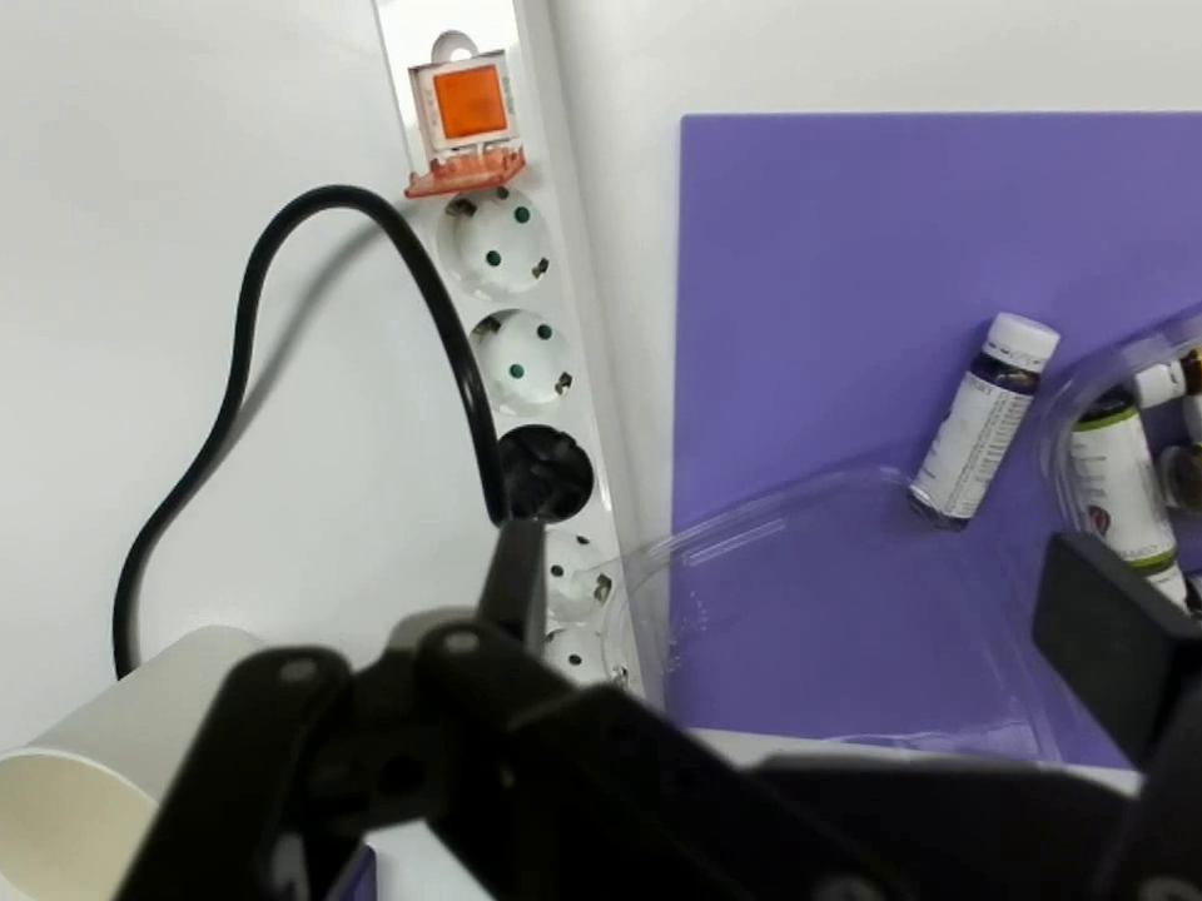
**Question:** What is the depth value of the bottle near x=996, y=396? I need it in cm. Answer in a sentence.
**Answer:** The distance between the lens and the bottle near x=996, y=396 is 31.5 centimeters.

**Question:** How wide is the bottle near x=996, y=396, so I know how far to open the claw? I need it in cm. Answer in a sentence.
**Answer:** To fit around the bottle near x=996, y=396, the fingers should spread 2.3 centimeters.

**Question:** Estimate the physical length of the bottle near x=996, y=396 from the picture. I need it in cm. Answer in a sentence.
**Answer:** The longest side of the bottle near x=996, y=396 is approximately 7.7 centimeters.

